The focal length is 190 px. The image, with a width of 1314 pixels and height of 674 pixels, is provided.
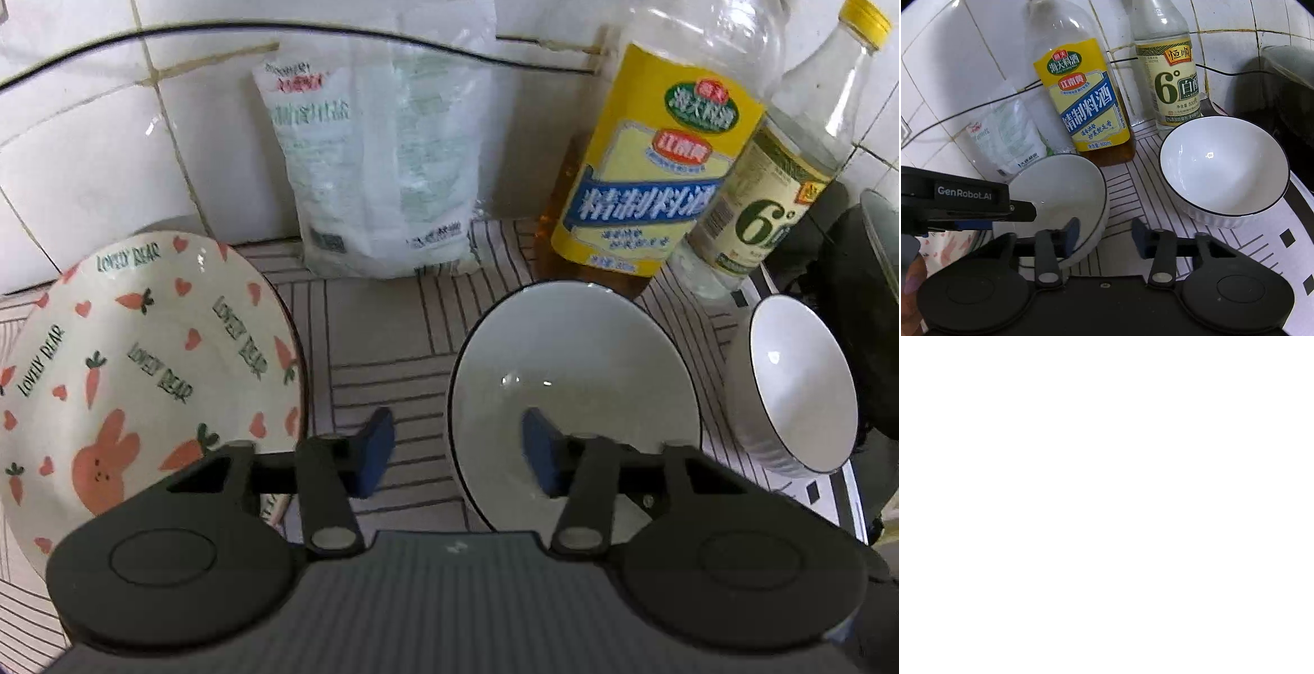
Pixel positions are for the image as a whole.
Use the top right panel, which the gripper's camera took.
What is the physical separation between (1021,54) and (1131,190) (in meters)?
0.230

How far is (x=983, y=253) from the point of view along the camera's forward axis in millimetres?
67

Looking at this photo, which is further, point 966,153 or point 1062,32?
point 966,153

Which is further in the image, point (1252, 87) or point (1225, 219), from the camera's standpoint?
point (1252, 87)

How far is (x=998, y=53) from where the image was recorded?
193 mm

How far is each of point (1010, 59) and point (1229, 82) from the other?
0.356m

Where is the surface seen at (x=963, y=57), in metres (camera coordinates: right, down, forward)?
(-0.199, -0.169, 0.176)

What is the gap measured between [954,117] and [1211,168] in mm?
368

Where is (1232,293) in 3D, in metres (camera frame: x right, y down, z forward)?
(0.039, 0.035, 0.042)

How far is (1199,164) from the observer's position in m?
0.190

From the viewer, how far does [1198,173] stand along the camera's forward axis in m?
0.188

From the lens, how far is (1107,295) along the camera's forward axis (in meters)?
0.051

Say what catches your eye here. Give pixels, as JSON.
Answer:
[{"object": "dark appliance", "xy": [1282, 103]}]

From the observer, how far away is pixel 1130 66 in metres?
0.237

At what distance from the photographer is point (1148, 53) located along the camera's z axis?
0.168 meters

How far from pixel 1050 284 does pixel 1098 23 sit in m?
0.265

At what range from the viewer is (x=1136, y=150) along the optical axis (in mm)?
259

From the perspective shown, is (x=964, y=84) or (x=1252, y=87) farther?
(x=1252, y=87)
